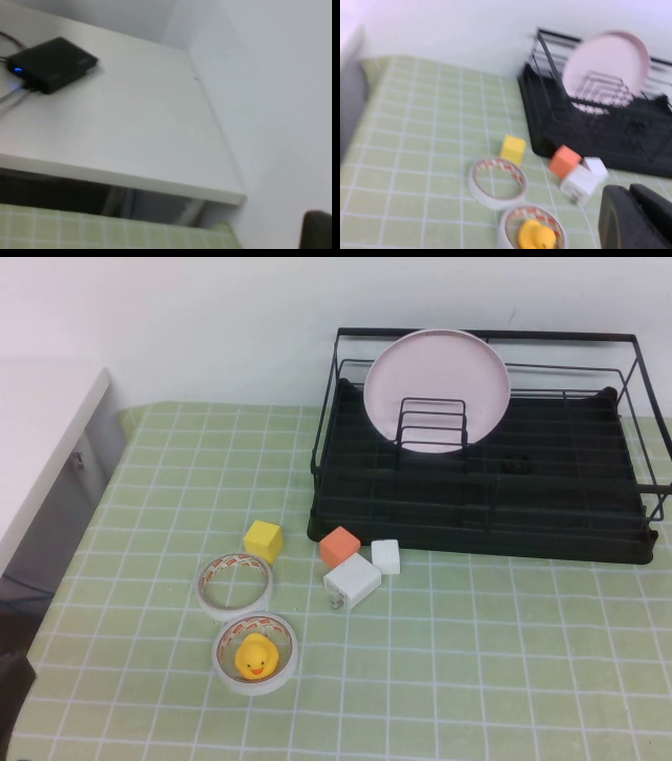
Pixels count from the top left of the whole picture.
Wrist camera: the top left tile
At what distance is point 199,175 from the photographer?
0.937 meters

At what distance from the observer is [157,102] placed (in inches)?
43.36

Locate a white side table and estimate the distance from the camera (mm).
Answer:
(107,121), 972 mm

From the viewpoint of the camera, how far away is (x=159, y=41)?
5.197 feet

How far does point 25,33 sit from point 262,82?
1.996 feet

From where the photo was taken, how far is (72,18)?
148.5 centimetres

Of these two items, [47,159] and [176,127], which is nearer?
[47,159]

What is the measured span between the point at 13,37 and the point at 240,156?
620 millimetres

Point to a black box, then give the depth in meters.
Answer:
[53,64], 1.014 meters

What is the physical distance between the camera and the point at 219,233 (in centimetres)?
83.6

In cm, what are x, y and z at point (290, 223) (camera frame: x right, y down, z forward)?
(21.7, 17.4, 79.2)

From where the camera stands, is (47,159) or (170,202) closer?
(47,159)

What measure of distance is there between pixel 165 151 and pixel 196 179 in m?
0.091

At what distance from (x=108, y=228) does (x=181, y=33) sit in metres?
0.840

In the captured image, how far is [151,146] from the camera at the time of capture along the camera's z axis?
95.7 centimetres

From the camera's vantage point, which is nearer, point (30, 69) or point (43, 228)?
point (43, 228)

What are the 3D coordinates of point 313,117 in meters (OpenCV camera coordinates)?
(0.251, -0.012, 0.777)

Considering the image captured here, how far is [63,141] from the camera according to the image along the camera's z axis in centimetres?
87.2

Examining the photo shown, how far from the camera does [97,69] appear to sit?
1122 millimetres
